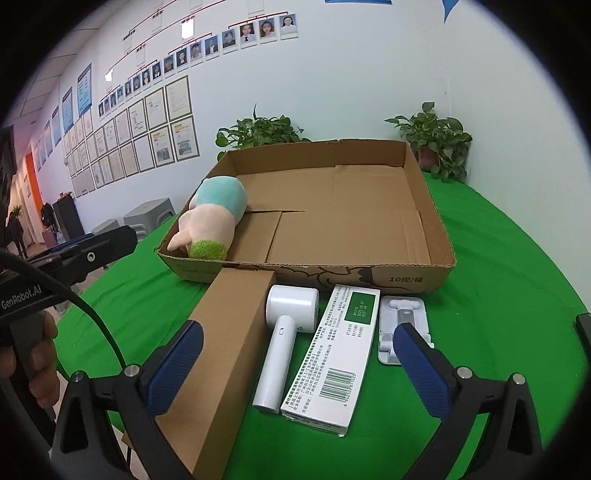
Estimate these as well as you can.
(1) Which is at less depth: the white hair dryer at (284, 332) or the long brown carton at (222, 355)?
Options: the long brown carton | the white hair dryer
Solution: the long brown carton
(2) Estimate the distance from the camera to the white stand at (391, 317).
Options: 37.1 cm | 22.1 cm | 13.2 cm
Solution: 22.1 cm
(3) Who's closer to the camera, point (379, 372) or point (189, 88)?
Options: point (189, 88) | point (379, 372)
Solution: point (379, 372)
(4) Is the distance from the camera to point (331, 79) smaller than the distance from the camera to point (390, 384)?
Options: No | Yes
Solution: No
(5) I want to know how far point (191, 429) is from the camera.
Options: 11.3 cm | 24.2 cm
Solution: 11.3 cm
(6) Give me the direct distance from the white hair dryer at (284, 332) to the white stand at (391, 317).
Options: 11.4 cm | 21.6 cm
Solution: 11.4 cm
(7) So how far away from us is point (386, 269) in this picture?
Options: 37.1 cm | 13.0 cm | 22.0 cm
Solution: 22.0 cm
